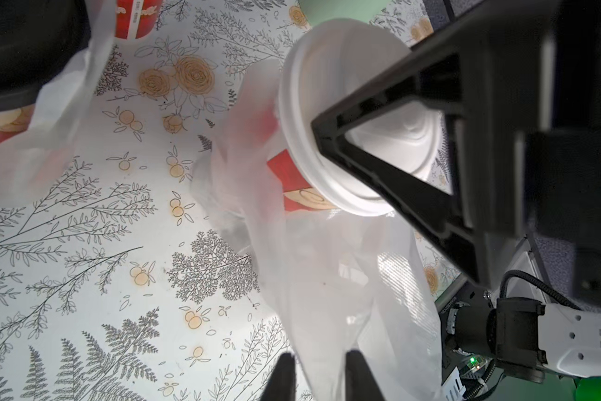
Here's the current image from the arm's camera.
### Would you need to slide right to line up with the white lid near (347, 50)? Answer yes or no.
yes

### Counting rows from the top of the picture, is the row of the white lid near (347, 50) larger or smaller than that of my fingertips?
smaller

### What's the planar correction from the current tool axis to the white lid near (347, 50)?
right 0.5 inches, up 3.0 inches

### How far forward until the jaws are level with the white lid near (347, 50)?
3.2 inches

